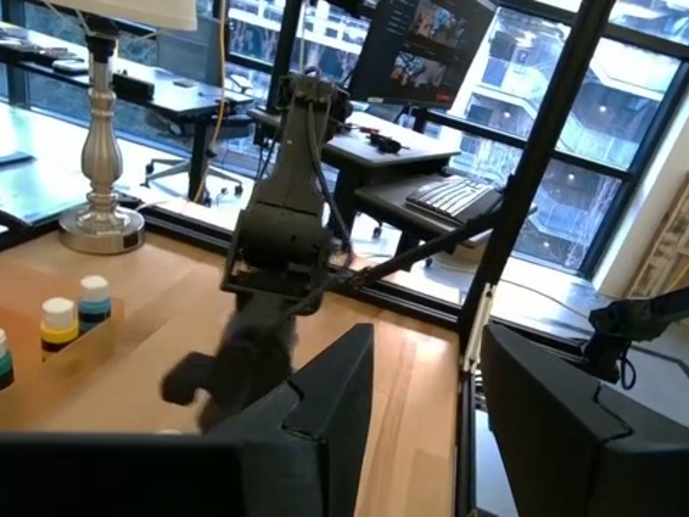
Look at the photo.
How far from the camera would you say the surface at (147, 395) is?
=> Its depth is about 55 cm.
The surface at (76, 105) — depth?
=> Approximately 380 cm.
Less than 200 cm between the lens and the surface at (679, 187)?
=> No
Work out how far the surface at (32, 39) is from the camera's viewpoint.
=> About 245 cm.
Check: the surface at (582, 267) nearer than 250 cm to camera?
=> No
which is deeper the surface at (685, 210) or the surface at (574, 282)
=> My answer is the surface at (574, 282).
